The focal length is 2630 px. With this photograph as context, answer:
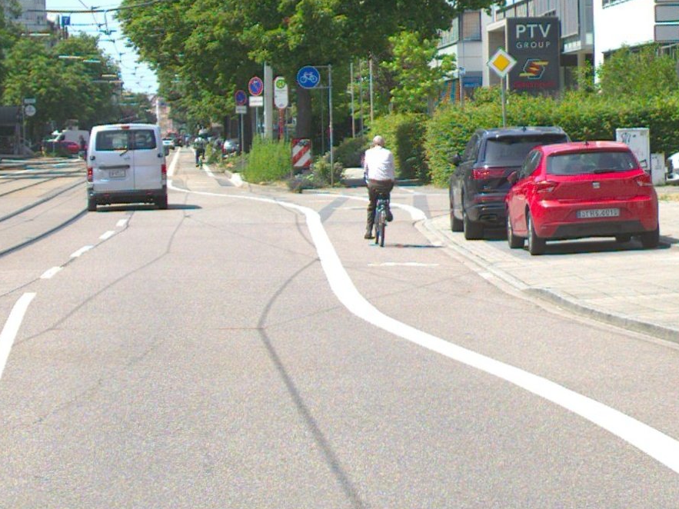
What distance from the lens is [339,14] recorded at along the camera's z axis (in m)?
69.5

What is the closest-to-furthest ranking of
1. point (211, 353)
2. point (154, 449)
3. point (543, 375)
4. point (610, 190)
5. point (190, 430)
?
point (154, 449) < point (190, 430) < point (543, 375) < point (211, 353) < point (610, 190)

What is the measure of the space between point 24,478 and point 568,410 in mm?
3832

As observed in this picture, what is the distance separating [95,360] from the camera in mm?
17602

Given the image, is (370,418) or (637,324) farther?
(637,324)

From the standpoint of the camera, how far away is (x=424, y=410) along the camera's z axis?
1435 centimetres

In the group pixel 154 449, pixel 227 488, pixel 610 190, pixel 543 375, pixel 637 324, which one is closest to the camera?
pixel 227 488

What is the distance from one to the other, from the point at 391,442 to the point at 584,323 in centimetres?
801

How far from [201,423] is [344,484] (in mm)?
2681

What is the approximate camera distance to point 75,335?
19.8 metres

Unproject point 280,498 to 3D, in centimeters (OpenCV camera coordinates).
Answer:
(-24, 99, 1083)

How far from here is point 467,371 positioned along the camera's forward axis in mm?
16664

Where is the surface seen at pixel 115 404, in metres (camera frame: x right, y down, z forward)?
(-1.24, 0.83, 14.73)

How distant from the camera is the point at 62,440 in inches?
512

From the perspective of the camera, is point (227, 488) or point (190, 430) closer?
point (227, 488)

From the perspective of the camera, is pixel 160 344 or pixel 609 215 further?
pixel 609 215

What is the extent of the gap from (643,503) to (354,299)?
42.9 feet

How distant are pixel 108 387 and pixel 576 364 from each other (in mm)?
3278

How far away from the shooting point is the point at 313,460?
39.7ft

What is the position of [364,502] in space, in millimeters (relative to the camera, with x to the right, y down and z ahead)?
(99, 994, 10663)

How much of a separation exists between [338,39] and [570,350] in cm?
5218

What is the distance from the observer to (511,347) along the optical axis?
18.7 meters

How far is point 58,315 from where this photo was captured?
21.5 m
